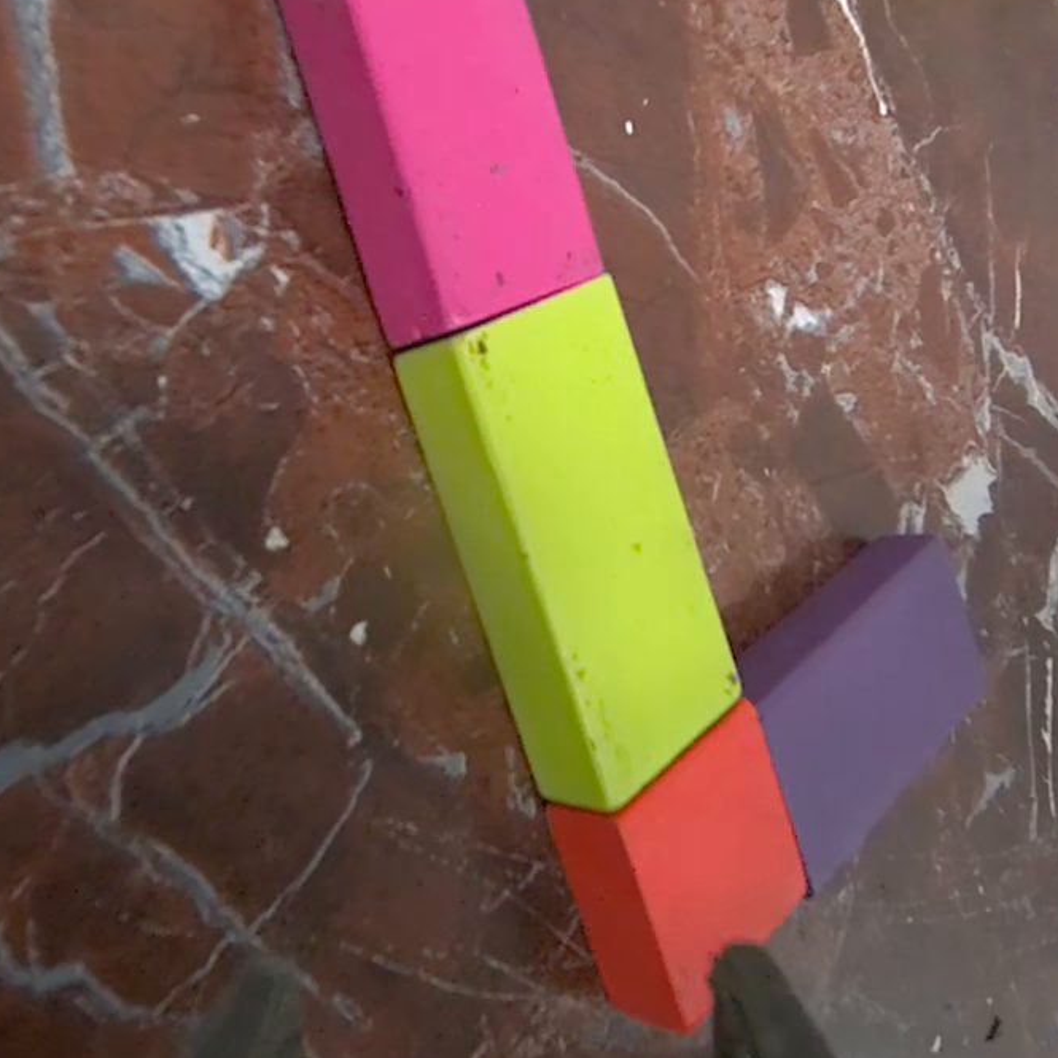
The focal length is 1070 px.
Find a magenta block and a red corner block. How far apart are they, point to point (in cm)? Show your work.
Magenta block: at (425, 59), depth ≈ 12.9 cm
Red corner block: at (675, 851), depth ≈ 14.0 cm
Difference in the image plane ≈ 9.9 cm
Depth difference = 14.0 − 12.9 = 1.1 cm
Distance = √(difference in the image plane² + depth difference²) = √(9.9² + 1.1²) = 10.0 cm
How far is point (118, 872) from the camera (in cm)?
11.0
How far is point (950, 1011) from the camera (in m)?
0.200
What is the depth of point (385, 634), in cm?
13.3
